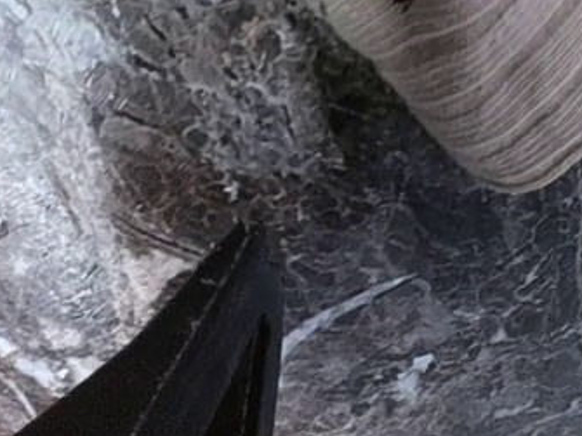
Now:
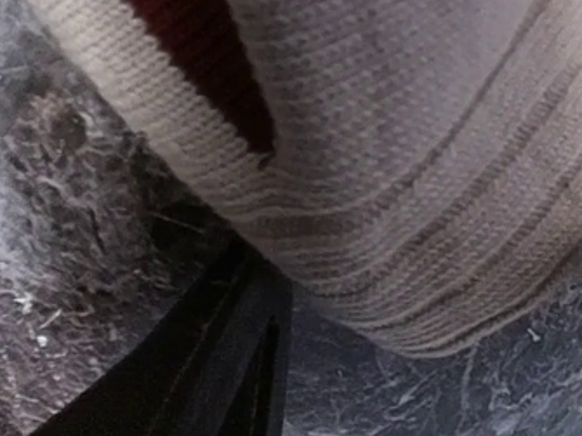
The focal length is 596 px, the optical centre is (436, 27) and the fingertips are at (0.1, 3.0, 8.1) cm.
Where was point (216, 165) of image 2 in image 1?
[374, 15]
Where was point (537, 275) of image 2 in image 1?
out of view
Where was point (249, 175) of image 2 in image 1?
[396, 18]
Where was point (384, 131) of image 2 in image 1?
out of view
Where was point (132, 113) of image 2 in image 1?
out of view
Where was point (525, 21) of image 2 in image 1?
out of view
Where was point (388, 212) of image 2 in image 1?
[489, 34]
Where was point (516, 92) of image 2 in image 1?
out of view
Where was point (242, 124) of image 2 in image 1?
out of view
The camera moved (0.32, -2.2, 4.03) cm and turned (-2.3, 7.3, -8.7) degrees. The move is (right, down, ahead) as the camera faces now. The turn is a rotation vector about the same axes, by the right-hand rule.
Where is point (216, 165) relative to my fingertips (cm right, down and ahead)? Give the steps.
Same point in image 1: (374, 15)
Lens distortion: large, but it mostly cancels out here
Corrected for the turn = (374, 15) rotated by (2.3, -7.3, 8.7) degrees = (300, -25)
Disparity in y = -25 - 165 = -190 px
Pixels from centre = -25 - 27 = -52 px
Depth = (focal length * move down - pixels from centre * move ahead) / disparity = (596 * (-2.2) - (-52) * 4.03) / (-190) = (-1311.2 - (-209.56)) / (-190) = -1101.64 / (-190) = 5.8 cm
Right of the camera ≈ -2.3 cm
Down from the camera ≈ 1.4 cm
Offset = (right, down, depth) - fingertips = (-2.3, 1.4, 5.8) - (0.1, 3.0, 8.1) = (-2.4, -1.6, -2.3) cm
Would closing now pinch that exact spot? no
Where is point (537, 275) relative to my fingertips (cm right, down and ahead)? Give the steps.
Same point in image 1: out of view, so can't triangulate
Depth ≈ 8.5 cm
Right of the camera ≈ 1.6 cm
Down from the camera ≈ 3.8 cm
Offset = (right, down, depth) - fingertips = (1.6, 3.8, 8.5) - (0.1, 3.0, 8.1) = (1.5, 0.8, 0.4) cm
Would closing now pinch that exact spot? yes
